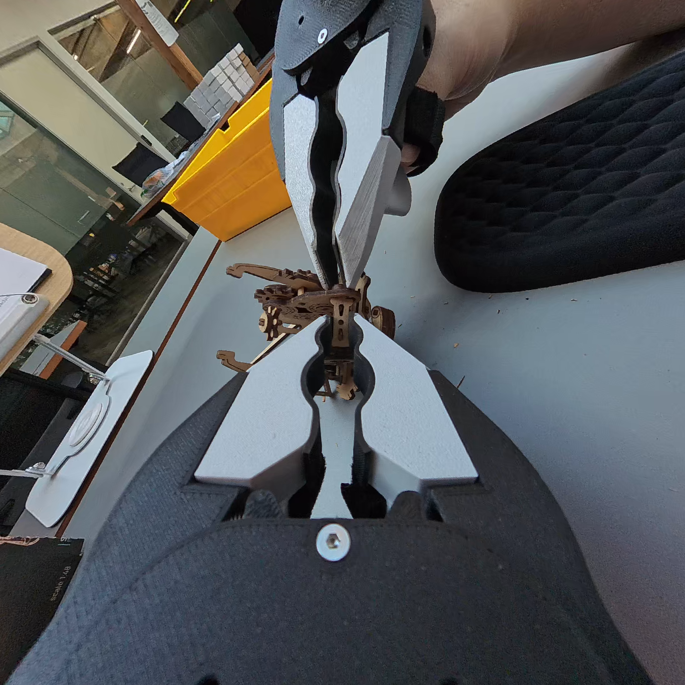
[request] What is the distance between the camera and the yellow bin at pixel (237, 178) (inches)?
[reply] 14.8 inches
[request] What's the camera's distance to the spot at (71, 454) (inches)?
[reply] 14.8 inches
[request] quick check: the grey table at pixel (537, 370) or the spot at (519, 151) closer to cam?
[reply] the grey table at pixel (537, 370)
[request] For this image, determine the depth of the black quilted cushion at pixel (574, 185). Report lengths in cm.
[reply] 14.8 centimetres
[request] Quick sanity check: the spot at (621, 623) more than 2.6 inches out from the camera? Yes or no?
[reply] yes
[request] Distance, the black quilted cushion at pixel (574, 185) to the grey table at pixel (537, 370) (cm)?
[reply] 10.0 centimetres
